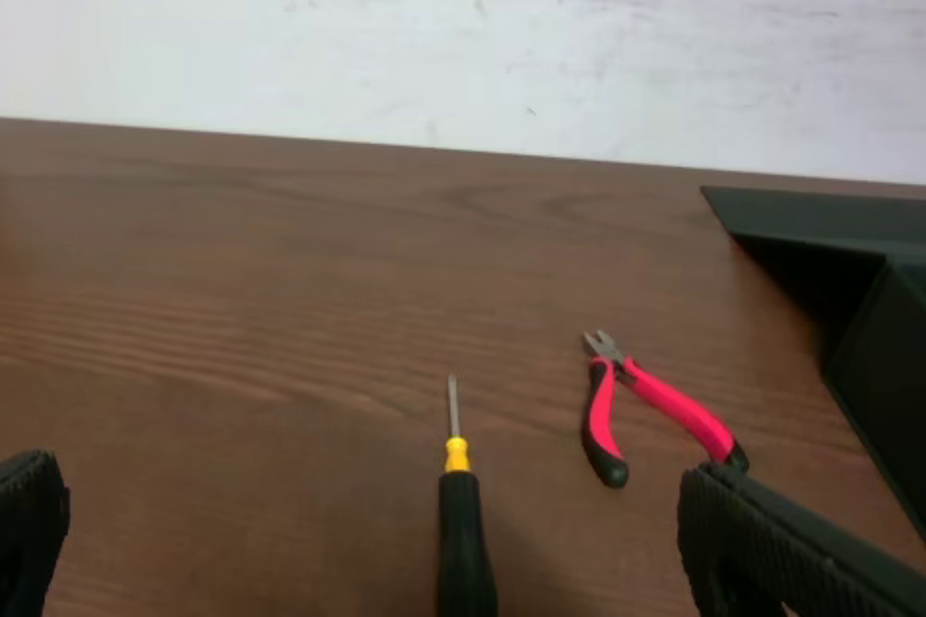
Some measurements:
The gripper should point straight at the screwdriver at (463,503). How far must it move in each in-plane direction? Use a full sentence.
The gripper is lined up with the screwdriver at (463,503) once it moves 38 millimetres to the right and 138 millimetres down.
Figure out the distance from the fingertips to the pliers at (672,402). Use a full sentence.
The distance separating the pliers at (672,402) from the fingertips is 280 millimetres.
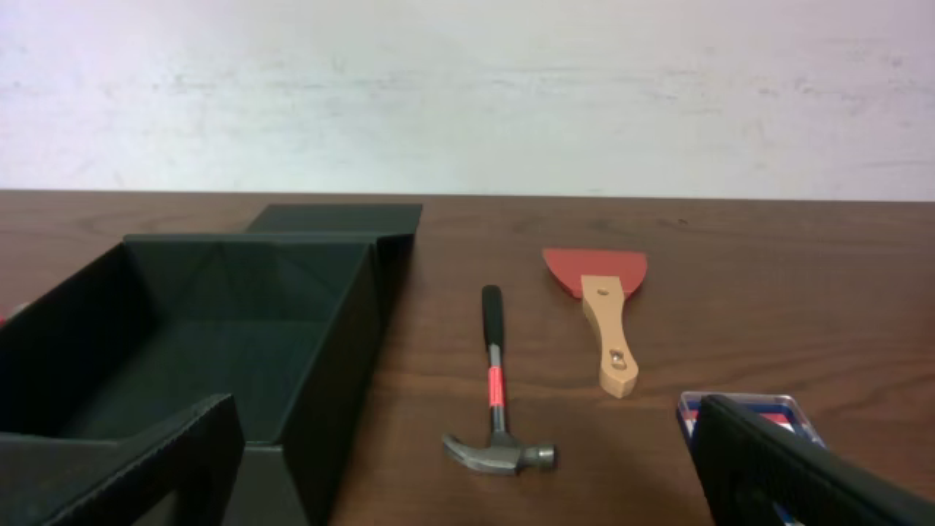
Figure out the distance from the fingertips to the hammer at (497,395). Use a full sentence.
The distance separating the hammer at (497,395) from the fingertips is 225 millimetres.
